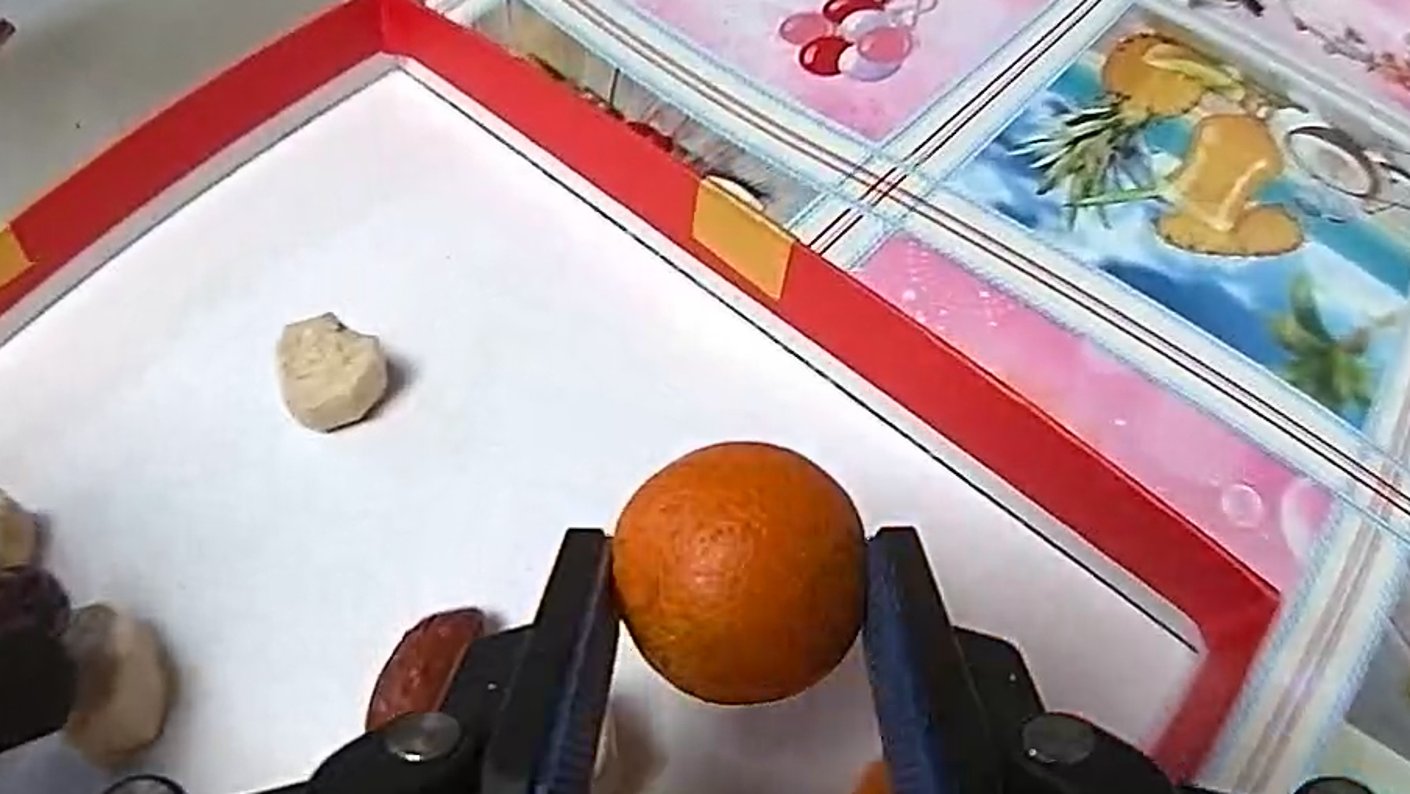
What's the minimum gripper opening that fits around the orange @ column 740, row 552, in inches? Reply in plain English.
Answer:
1.1 inches wide.
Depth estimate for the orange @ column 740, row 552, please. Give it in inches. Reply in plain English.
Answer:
Roughly 4.2 inches from the viewpoint.
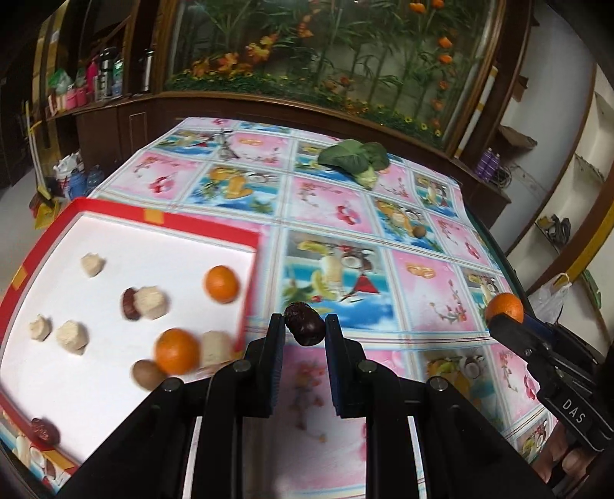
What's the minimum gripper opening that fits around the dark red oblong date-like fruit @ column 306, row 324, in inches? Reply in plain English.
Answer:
0.7 inches wide.
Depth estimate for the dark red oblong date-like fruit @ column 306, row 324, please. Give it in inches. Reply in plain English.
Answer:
Roughly 4.4 inches from the viewpoint.
